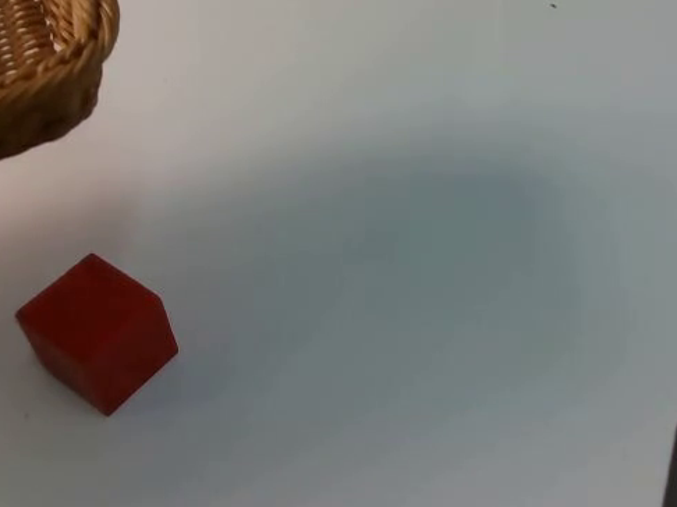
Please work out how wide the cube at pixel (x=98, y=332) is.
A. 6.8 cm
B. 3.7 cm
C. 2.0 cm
A
